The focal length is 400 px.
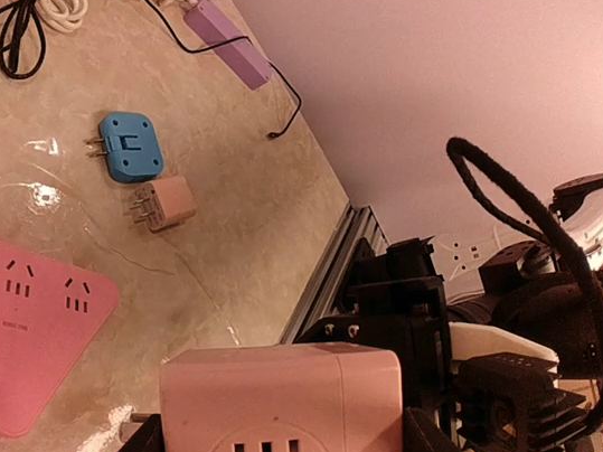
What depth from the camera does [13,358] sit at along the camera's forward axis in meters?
0.166

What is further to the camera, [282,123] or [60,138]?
[282,123]

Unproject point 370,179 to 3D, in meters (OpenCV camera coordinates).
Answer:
(0.141, -0.094, 0.795)

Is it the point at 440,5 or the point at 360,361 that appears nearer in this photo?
the point at 360,361

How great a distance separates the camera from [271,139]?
0.573m

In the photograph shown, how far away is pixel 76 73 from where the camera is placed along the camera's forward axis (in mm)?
308

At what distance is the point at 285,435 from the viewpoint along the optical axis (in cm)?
8.1

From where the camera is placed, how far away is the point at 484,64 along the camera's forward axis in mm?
616

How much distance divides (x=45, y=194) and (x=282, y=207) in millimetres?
327

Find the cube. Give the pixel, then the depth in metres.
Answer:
[290, 413], 0.082 metres

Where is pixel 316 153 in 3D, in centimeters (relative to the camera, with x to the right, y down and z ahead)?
(2.6, -12.7, 69.2)

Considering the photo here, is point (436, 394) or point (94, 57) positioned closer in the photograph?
point (436, 394)

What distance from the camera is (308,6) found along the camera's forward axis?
0.662m

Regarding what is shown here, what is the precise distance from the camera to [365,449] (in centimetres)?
8.3

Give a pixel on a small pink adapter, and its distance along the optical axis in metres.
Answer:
(167, 205), 0.325 metres

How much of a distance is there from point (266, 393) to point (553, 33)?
29.55 inches

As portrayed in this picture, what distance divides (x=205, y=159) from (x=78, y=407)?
0.959 feet

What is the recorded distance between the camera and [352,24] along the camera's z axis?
2.153 ft

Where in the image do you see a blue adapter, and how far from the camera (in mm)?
[129,146], 321 mm

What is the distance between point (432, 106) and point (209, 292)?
0.537 metres
